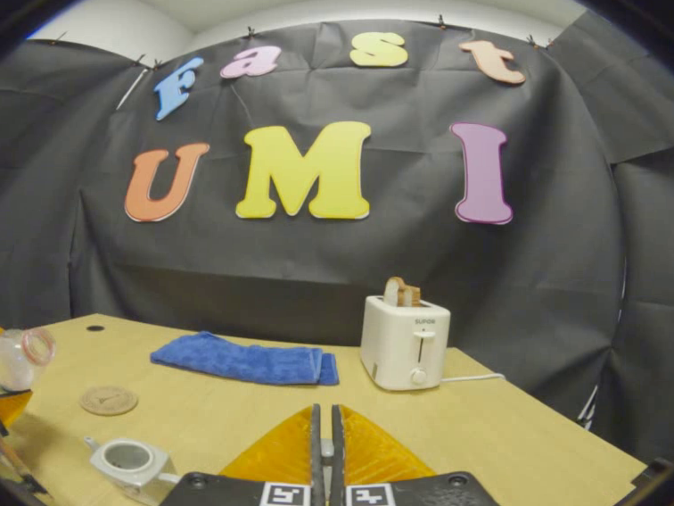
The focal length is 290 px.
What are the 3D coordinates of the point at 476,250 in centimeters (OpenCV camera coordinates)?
(33.7, -2.0, 65.7)

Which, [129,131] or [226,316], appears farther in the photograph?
[129,131]

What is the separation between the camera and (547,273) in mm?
605

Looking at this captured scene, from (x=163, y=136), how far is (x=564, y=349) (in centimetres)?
143.6

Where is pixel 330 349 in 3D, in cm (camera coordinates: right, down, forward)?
(-1.4, 26.8, 69.3)

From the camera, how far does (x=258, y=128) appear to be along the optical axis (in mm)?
767

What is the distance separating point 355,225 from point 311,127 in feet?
1.103

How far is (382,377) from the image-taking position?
18.28 inches

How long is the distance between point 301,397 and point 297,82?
0.939 meters

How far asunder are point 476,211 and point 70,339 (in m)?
1.083

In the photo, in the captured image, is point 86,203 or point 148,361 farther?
point 86,203

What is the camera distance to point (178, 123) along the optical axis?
2.707 ft

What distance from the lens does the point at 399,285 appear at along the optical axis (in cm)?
56.5

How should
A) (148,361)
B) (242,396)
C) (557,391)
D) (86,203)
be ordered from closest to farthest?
(242,396), (148,361), (557,391), (86,203)

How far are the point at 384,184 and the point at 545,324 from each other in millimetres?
573

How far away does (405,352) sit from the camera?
45.2cm

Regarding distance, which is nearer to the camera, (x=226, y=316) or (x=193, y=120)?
(x=226, y=316)

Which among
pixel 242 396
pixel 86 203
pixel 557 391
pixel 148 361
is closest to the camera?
pixel 242 396

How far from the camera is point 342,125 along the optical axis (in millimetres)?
722

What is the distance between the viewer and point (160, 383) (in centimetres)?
38.9

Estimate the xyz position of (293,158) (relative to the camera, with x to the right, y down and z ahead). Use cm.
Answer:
(-10.8, -28.9, 74.2)

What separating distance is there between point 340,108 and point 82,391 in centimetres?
92.7

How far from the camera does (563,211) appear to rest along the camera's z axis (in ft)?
1.939
